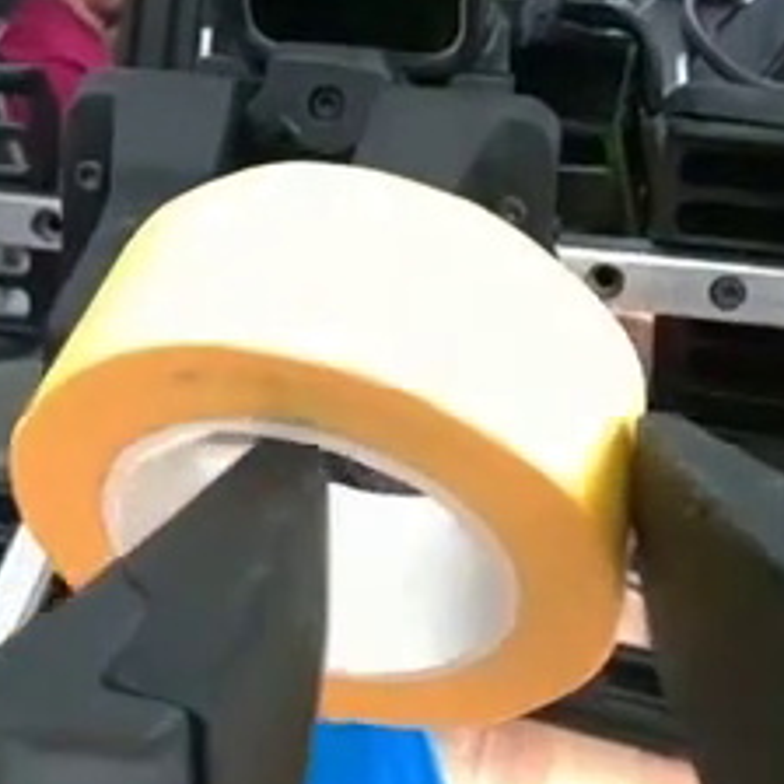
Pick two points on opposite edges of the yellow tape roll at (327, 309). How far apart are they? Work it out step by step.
True size ≈ 5.4 cm
Opposite edges: (95, 299), (621, 577)
Apparent size = sqrt((621 - 95)^2 + (577 - 299)^2) = 595 px
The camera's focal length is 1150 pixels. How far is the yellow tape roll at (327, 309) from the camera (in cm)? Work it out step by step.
Depth = focal length * true size / apparent size = 1150 * 5.4 / 595 = 10.4 cm
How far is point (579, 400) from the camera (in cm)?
10.1
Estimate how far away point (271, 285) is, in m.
0.099
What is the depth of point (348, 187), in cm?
10.8
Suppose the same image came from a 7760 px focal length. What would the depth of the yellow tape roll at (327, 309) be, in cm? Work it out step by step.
Depth = focal length * true size / apparent size = 7760 * 5.4 / 595 = 70.4 cm
